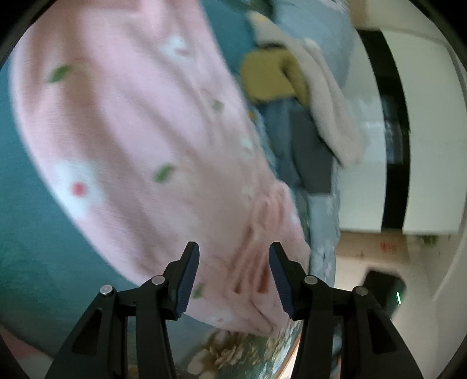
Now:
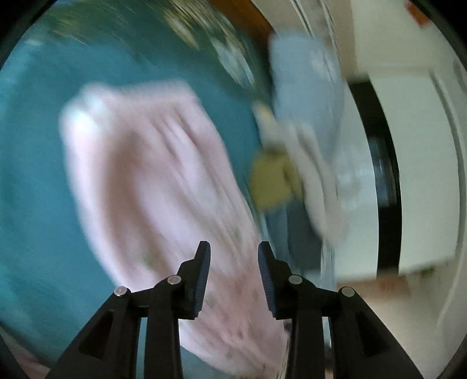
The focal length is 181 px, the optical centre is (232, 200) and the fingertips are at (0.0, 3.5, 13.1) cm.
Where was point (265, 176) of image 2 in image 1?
[260, 64]
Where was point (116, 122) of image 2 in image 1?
out of view
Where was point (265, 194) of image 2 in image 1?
[260, 85]
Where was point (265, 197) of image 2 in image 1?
[260, 90]
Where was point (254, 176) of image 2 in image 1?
[246, 64]
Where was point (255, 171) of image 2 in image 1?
[248, 60]
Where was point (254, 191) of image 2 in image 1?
[246, 80]
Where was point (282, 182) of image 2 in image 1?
[281, 74]
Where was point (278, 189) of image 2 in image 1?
[276, 81]
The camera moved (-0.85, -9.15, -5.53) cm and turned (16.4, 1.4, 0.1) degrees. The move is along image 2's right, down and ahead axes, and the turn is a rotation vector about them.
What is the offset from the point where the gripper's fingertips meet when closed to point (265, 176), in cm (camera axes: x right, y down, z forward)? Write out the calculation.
In image 1: (260, 64)
Lens distortion: too large to triangulate
Depth ≈ 35.3 cm
Right of the camera = (x - centre x) × depth / focal length = (265 - 232) × 35.3 / 181 = 6.4 cm
Down from the camera = (y - centre y) × depth / focal length = (176 - 200) × 35.3 / 181 = -4.7 cm
Offset = (right, down, depth) - fingertips = (6.4, -4.7, 35.3) - (0.0, 3.5, 13.1) = (6.4, -8.2, 22.2) cm
Would closing now pinch that exact spot? no
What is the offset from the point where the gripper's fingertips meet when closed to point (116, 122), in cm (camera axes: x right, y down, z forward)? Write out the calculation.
In image 1: out of view, so can't triangulate
Depth ≈ 14.4 cm
Right of the camera ≈ -11.9 cm
Down from the camera ≈ -8.0 cm
Offset = (right, down, depth) - fingertips = (-11.9, -8.0, 14.4) - (0.0, 3.5, 13.1) = (-11.9, -11.5, 1.3) cm
Would closing now pinch that exact spot? no
